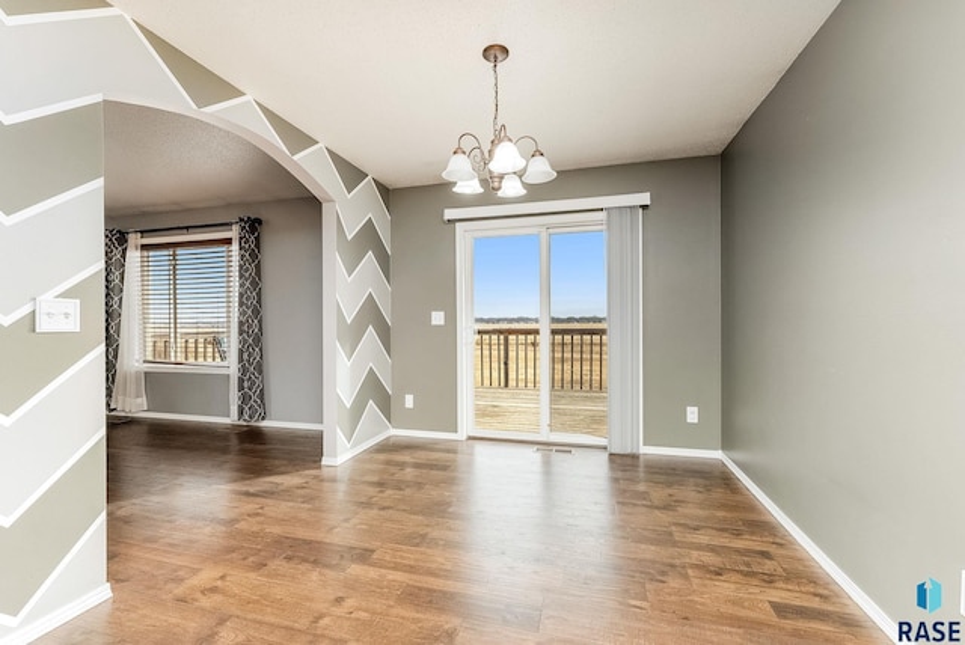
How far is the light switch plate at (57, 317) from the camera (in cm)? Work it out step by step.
Endpoints: (33, 315), (80, 315)
True size ≈ 16.5 cm
Size in the image = 80 - 33 = 47 px
Focal length ≈ 430 px
Distance = focal length · true size / size in the image = 430 · 16.5 / 47 = 151.0 cm
